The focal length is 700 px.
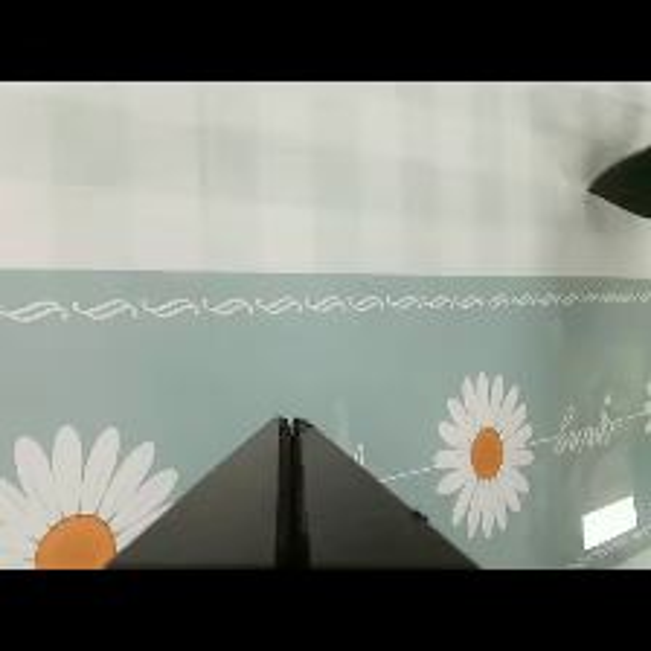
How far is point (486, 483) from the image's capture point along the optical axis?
1.668 feet

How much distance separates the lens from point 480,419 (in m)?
0.51

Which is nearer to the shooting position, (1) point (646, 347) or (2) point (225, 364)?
(2) point (225, 364)

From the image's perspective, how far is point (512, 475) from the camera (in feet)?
1.74

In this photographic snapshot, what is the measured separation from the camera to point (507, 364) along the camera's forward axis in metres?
0.53

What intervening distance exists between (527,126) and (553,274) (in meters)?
0.12

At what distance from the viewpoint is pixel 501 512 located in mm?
518

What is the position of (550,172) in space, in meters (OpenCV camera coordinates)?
(0.202, -0.134, 0.572)

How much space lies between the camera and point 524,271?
0.55 metres

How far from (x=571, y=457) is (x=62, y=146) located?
0.46 metres

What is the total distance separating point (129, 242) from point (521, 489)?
35.8 centimetres

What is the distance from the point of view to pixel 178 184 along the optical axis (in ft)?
1.18

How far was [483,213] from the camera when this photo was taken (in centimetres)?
51.4

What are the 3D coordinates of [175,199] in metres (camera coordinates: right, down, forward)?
(-0.065, -0.070, 0.357)

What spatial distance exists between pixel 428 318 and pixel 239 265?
0.506 feet

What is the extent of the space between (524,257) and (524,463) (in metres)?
0.16

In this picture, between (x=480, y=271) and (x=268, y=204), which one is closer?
(x=268, y=204)

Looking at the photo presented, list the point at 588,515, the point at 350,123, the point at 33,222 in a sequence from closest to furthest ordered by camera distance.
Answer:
1. the point at 33,222
2. the point at 350,123
3. the point at 588,515

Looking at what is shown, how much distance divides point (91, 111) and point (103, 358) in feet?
0.39

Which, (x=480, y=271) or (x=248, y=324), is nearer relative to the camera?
(x=248, y=324)

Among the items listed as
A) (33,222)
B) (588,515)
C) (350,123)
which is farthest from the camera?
(588,515)

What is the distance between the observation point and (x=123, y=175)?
0.34m

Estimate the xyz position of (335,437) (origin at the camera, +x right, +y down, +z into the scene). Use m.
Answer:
(0.019, 0.060, 0.418)
